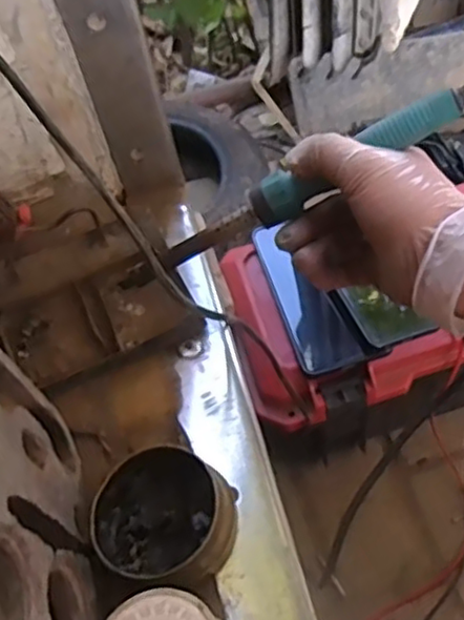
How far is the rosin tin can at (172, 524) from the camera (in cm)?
34.3
